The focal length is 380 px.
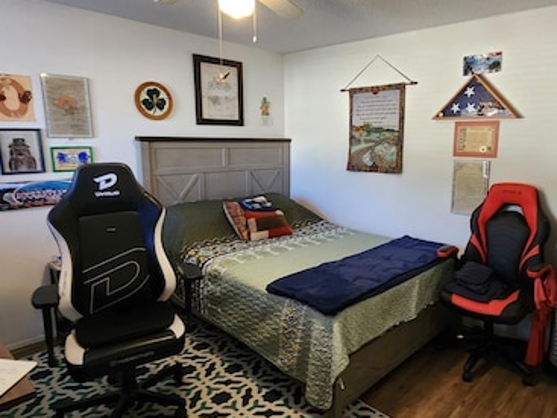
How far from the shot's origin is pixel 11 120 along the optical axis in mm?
2921

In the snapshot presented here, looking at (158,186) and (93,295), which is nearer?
(93,295)

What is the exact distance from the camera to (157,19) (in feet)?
10.5

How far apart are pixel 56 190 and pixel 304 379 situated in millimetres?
2299

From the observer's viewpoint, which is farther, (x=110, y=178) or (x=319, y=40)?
(x=319, y=40)

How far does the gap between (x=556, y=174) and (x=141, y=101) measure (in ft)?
10.7

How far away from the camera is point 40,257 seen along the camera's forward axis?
3.14 m

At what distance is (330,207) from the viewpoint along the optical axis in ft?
13.1

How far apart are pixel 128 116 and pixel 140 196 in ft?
4.21

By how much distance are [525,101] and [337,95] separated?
1748 mm

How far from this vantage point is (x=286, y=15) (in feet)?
7.12

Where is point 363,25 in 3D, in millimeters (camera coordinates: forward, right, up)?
(2924, 691, 1464)

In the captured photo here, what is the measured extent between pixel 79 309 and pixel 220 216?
4.78ft

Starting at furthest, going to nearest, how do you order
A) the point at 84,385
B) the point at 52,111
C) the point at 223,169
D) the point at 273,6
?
the point at 223,169
the point at 52,111
the point at 84,385
the point at 273,6

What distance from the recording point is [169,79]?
353cm

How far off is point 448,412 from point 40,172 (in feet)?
10.3

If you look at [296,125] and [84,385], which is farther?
[296,125]

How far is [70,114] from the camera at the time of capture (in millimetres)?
3112

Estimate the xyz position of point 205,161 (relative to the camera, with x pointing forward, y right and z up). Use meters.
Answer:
(3.75, -0.64, 0.45)

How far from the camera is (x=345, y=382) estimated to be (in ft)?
6.48

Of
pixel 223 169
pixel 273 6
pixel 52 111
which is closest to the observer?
pixel 273 6

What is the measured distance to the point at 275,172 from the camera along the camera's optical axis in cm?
423

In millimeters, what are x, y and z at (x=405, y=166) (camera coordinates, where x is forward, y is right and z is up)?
(3182, 1136, 376)
